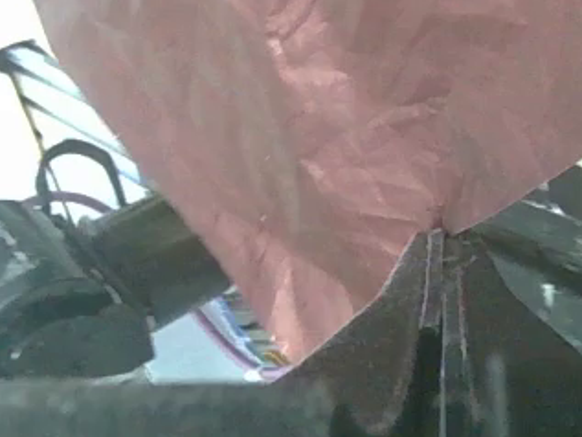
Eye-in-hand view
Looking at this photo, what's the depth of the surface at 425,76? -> 147 millimetres
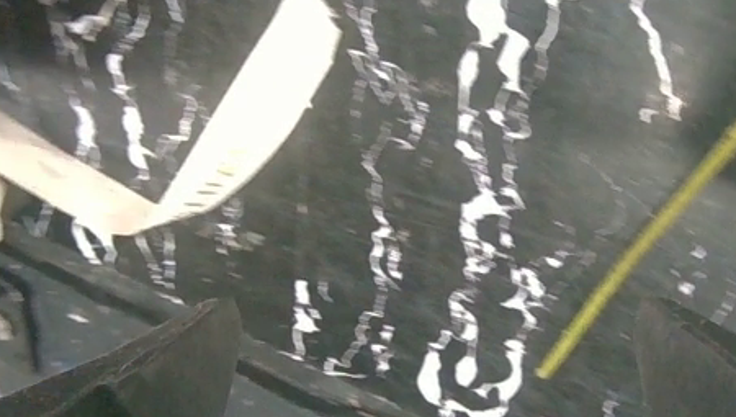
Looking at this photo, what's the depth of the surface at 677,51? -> 193 millimetres
